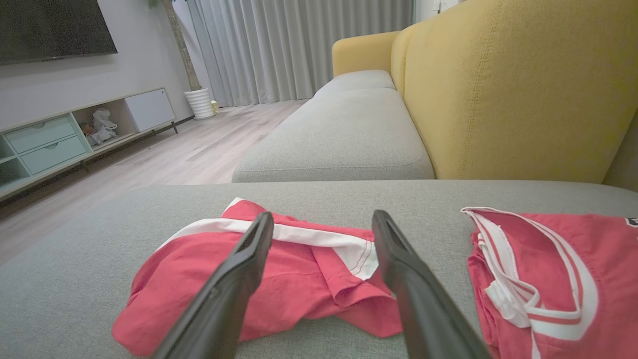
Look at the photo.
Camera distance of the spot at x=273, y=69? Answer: Estimated at 3662 mm.
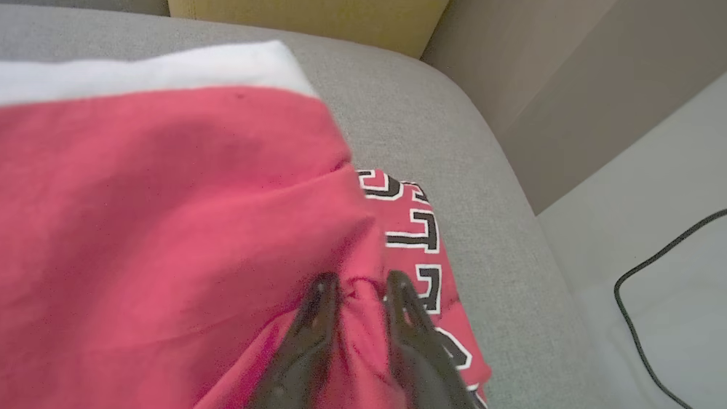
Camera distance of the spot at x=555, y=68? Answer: Estimated at 344 mm.
